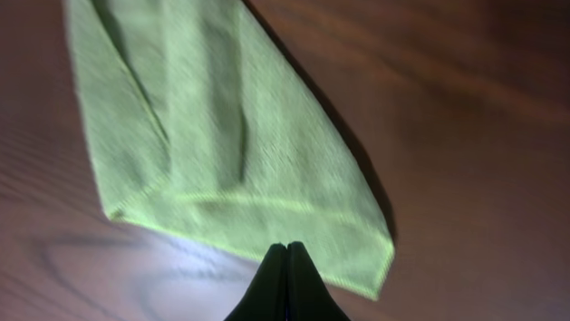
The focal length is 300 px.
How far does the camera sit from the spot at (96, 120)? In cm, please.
22.0
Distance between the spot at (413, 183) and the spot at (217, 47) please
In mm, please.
167
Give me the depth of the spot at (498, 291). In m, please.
0.213
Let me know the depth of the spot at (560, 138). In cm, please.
20.0
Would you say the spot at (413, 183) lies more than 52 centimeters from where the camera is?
No
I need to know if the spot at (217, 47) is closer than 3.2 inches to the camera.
No
